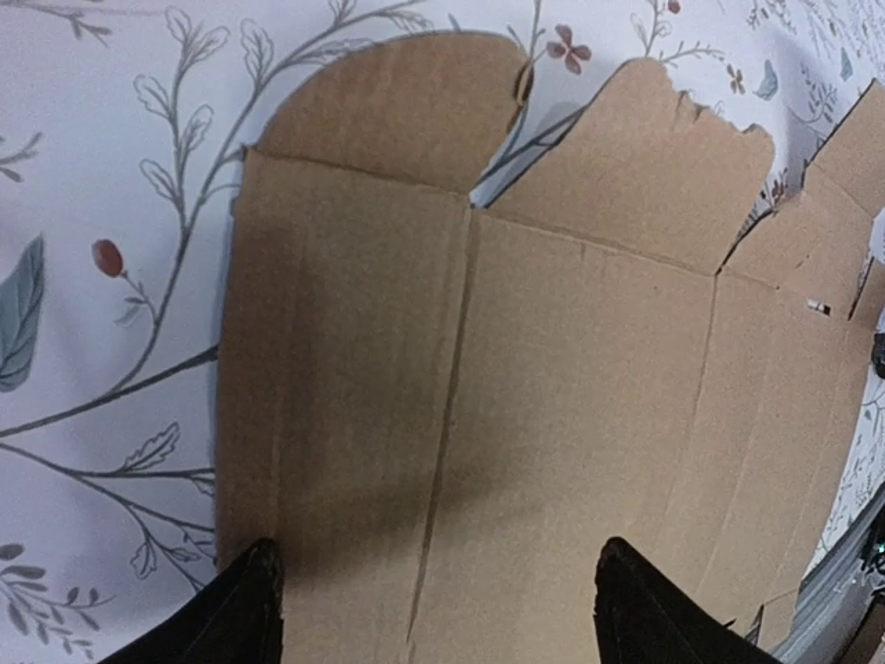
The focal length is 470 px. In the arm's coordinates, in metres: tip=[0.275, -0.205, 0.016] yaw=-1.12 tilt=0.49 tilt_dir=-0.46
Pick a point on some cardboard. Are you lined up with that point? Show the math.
Cardboard: at (468, 394)
Spot straight below the gripper: (415, 533)
Error right in the picture ≈ 0.013 m
Error up in the picture ≈ 0.034 m
Picture right, in the arm's axes = (cos(yaw), sin(yaw)) = (cos(-1.12), sin(-1.12)) = (0.436, -0.900)
Picture up, in the arm's axes = (-sin(yaw), cos(yaw)) = (0.900, 0.436)
Move = error right · picture right + error up · picture up = 0.013 · (0.436, -0.900) + 0.034 · (0.900, 0.436) = (0.036, 0.003) m
New position = tip + move = (0.275, -0.205) + (0.036, 0.003) = (0.311, -0.202) m
Length of the move = √(0.036² + 0.003²) = 0.036 m
Lined up (within 0.02 m)? 0.036 ≥ 0.02, so no
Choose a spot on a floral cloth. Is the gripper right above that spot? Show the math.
Floral cloth: at (133, 103)
Spot straight below the gripper: (415, 533)
Error right in the picture ≈ -0.059 m
Error up in the picture ≈ 0.098 m
Picture right, in the arm's axes = (cos(yaw), sin(yaw)) = (cos(-1.12), sin(-1.12)) = (0.436, -0.900)
Picture up, in the arm's axes = (-sin(yaw), cos(yaw)) = (0.900, 0.436)
Move = error right · picture right + error up · picture up = -0.059 · (0.436, -0.900) + 0.098 · (0.900, 0.436) = (0.062, 0.096) m
New position = tip + move = (0.275, -0.205) + (0.062, 0.096) = (0.337, -0.109) m
Length of the move = √(0.062² + 0.096²) = 0.114 m
Lined up (within 0.02 m)? 0.114 ≥ 0.02, so no
